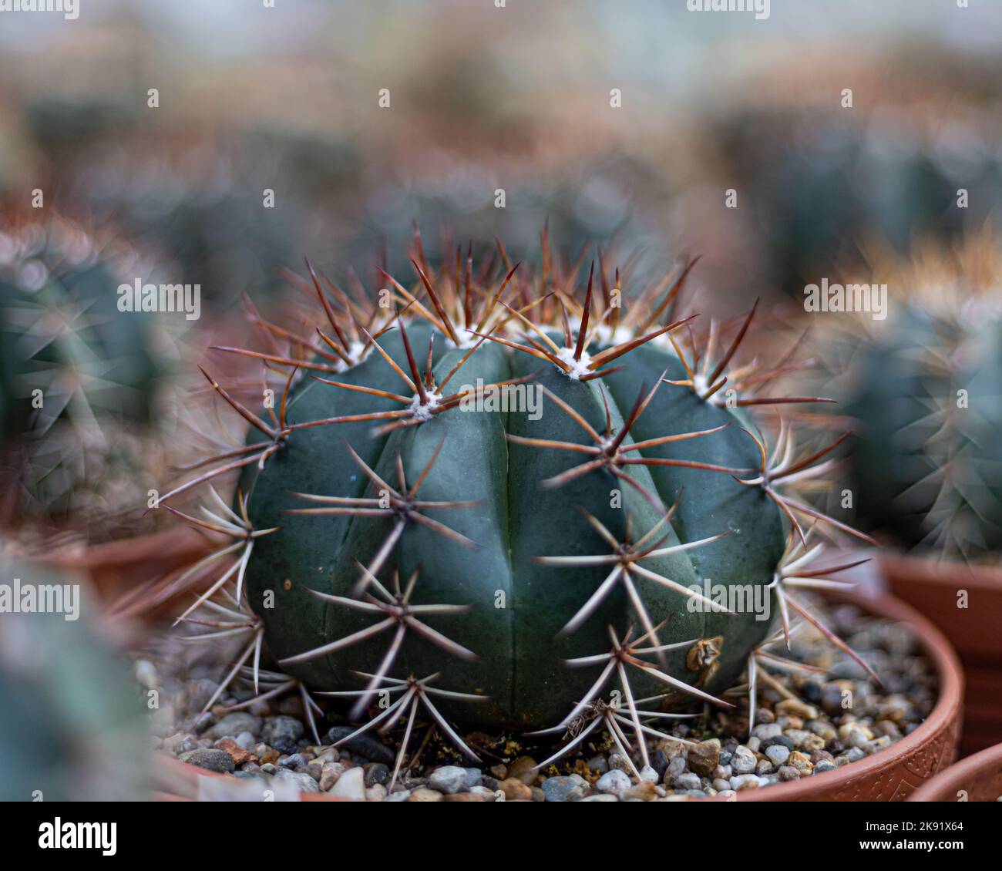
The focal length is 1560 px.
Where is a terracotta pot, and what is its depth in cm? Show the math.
Location: (831, 784)
Edges: (163, 796), (957, 717)
Size in the image = √((957 − 163)² + (796 − 717)²) = 798 px
Physical size ≈ 16.1 cm
Depth = focal length × physical size / size in the image = 1560 × 16.1 / 798 = 31.5 cm
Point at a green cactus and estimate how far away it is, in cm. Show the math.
Location: (506, 500)
Edges: (160, 500), (842, 526)
Size in the image = √((842 − 160)² + (526 − 500)²) = 682 px
Physical size ≈ 13.4 cm
Depth = focal length × physical size / size in the image = 1560 × 13.4 / 682 = 30.7 cm
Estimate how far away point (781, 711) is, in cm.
35.1
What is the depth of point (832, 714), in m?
0.357
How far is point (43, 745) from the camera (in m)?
0.180
